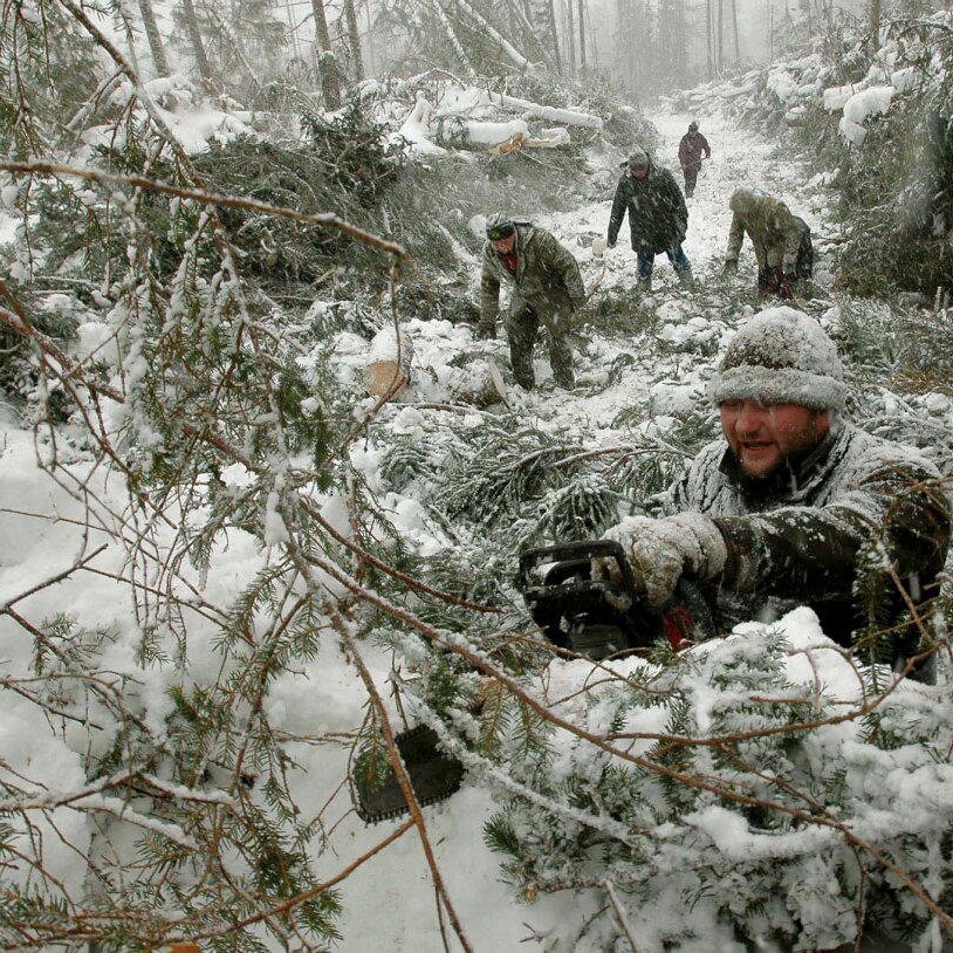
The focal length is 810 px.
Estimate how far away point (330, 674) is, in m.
1.576
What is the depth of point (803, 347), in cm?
200.4
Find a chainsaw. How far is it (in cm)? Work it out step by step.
Position in the image: (573, 624)
Edge pixels: (356, 804), (687, 580)
Size in the image = √((687 - 356)² + (804 - 580)²) = 400 px
Actual size ≈ 77.3 cm
Distance = focal length × actual size / size in the image = 810 × 77.3 / 400 = 156.5 cm
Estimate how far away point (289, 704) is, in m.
1.522
